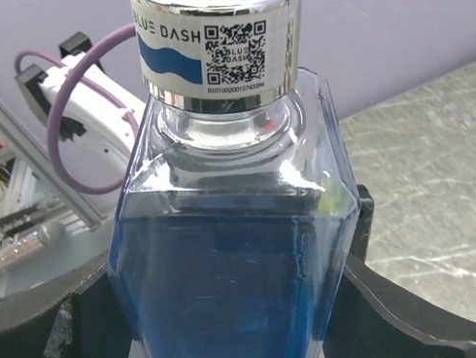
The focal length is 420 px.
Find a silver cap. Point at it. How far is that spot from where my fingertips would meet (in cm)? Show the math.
Where the fingertips would meet: pixel (229, 245), depth ≈ 14.9 cm
Silver cap: pixel (216, 8), depth ≈ 7.1 cm
Forward = object depth − fingertip depth = 7.1 − 14.9 = -7.8 cm
Right of the fingertips ≈ 0.1 cm
Down from the fingertips ≈ -5.0 cm
Distance = √(forward² + right² + down²) = √((-7.8)² + 0.1² + (-5.0)²) = 9.3 cm
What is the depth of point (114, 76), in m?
0.730
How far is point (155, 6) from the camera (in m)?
0.073
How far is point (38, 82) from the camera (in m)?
0.466
